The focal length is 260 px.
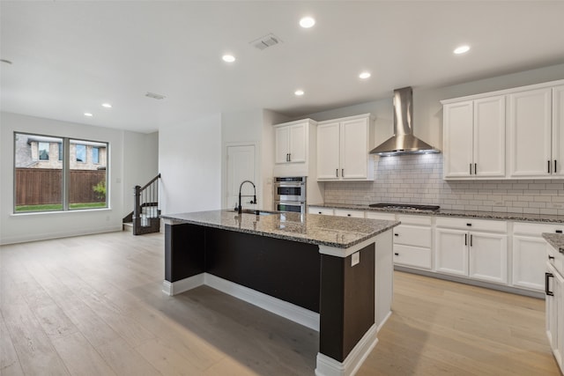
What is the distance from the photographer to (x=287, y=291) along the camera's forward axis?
8.48 feet

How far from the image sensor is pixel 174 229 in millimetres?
3104

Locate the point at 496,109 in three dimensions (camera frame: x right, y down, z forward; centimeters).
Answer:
(273, -100, 336)

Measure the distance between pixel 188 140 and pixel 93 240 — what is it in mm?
3116

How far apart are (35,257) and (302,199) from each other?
4805mm

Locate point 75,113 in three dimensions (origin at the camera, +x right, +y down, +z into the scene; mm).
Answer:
(-4400, -1595, 5617)

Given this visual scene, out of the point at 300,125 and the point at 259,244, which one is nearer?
the point at 259,244

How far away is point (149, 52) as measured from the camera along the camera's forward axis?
297 cm

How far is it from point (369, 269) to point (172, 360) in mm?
1643

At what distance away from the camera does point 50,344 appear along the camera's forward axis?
2.14 metres

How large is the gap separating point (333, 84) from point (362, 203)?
7.06 feet

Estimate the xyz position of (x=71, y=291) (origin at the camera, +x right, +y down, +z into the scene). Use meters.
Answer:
(-2.56, 1.25, 3.21)

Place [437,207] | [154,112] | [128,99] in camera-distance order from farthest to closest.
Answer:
[154,112] > [128,99] > [437,207]

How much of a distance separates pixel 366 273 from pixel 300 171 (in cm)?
301

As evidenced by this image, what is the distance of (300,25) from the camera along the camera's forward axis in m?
2.46

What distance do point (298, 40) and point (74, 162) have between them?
6.74m

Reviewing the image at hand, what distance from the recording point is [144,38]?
268 cm

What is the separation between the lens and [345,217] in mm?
2809

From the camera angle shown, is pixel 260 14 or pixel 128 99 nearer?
pixel 260 14

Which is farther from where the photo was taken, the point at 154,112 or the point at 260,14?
the point at 154,112

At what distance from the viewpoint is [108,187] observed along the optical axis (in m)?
7.18

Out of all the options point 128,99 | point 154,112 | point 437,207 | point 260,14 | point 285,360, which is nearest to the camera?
point 285,360

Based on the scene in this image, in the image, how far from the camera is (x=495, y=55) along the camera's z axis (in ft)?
9.77
